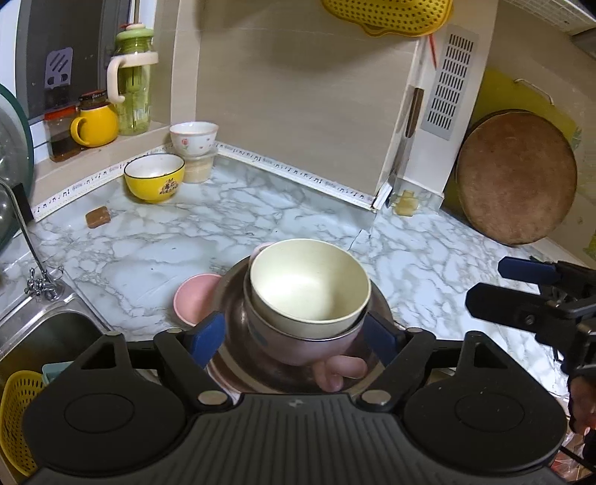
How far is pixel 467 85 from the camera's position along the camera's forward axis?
1.591 feet

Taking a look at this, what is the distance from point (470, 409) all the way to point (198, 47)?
730mm

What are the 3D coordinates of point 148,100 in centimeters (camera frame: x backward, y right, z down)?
(-50.1, -33.1, -33.2)

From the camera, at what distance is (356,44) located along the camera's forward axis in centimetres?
37.5

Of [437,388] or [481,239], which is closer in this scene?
[437,388]

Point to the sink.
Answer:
[34,343]

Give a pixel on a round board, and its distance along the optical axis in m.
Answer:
[516,177], 0.523 m

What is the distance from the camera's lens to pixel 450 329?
38.0 cm

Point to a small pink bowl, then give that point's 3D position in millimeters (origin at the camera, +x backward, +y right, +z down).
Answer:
(192,299), at (-298, -116, 58)

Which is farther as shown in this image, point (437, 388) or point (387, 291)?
point (387, 291)

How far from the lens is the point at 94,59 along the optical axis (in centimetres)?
37.0

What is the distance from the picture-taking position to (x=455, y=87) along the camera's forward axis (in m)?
0.504

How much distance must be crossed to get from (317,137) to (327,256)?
0.307 metres

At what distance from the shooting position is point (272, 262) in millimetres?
285

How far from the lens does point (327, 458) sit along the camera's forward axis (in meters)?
0.041

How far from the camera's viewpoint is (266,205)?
1.883 feet

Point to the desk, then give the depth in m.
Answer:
(157, 239), 0.437 m

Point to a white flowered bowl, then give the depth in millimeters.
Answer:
(194,139), 520 millimeters

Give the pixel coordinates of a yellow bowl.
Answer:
(154, 177)

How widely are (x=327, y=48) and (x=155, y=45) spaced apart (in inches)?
16.12

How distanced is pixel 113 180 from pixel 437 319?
0.664m

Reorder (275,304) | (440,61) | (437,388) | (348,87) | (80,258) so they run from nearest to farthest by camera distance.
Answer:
(437,388)
(275,304)
(80,258)
(348,87)
(440,61)

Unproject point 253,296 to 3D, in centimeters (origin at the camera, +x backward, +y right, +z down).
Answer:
(-23.1, -3.5, 4.1)
